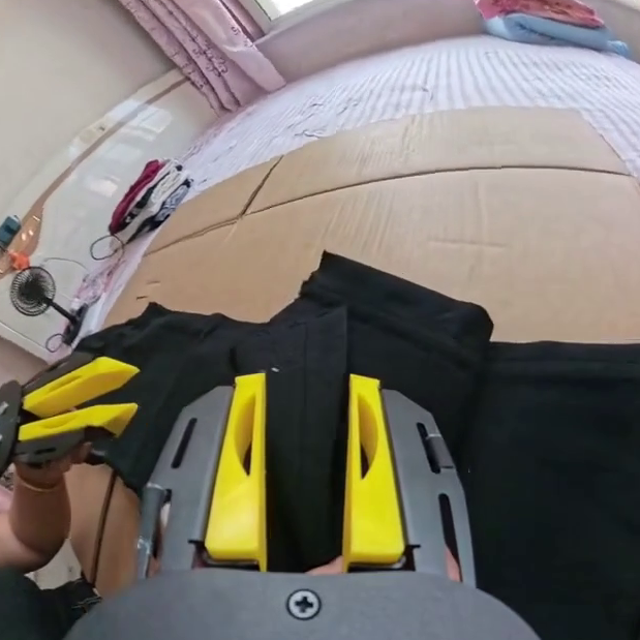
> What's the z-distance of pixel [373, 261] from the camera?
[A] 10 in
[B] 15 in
B
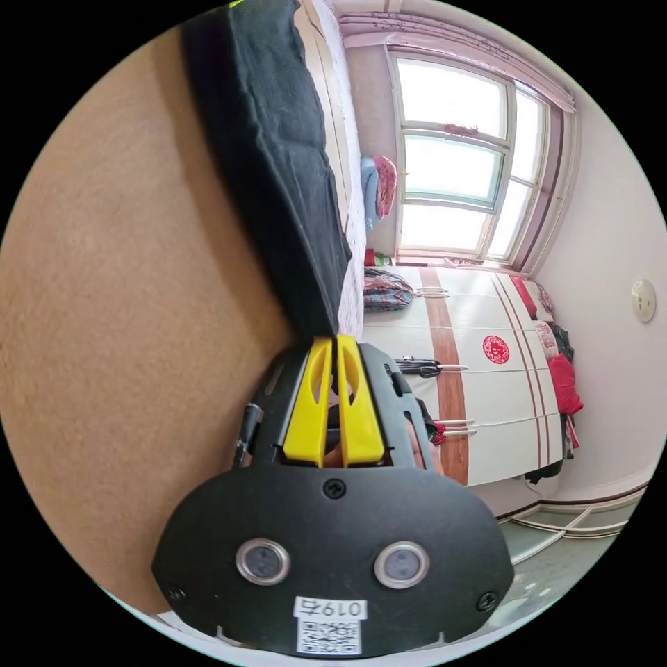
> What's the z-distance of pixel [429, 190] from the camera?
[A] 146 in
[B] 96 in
B
